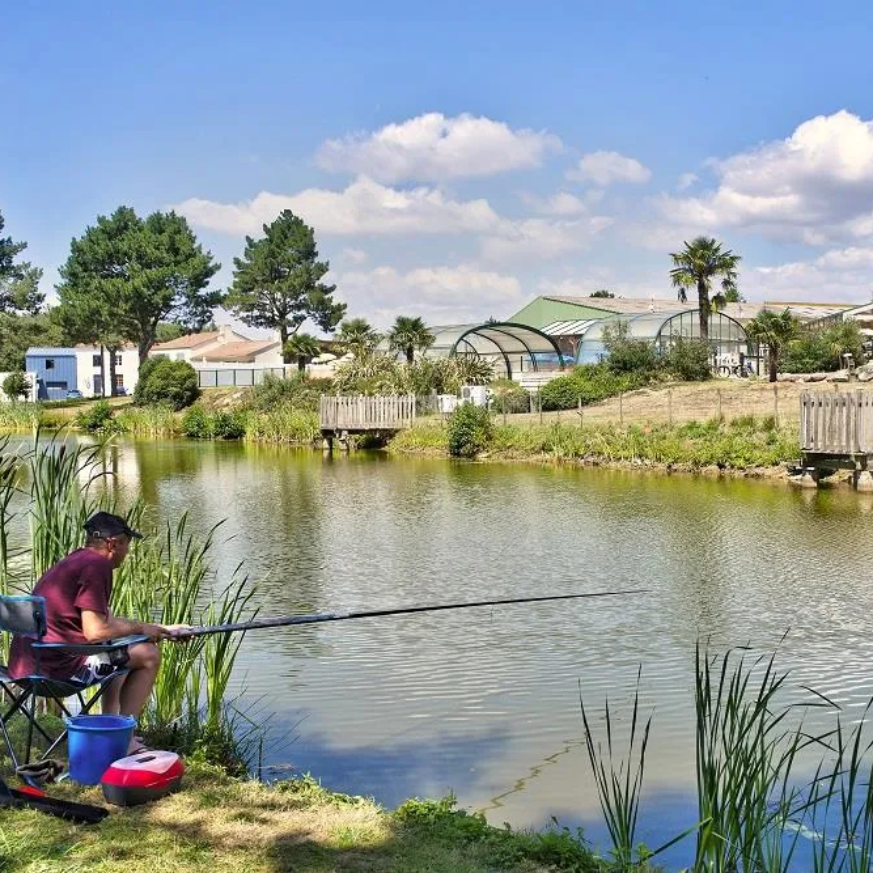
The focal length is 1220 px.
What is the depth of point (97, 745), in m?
4.898
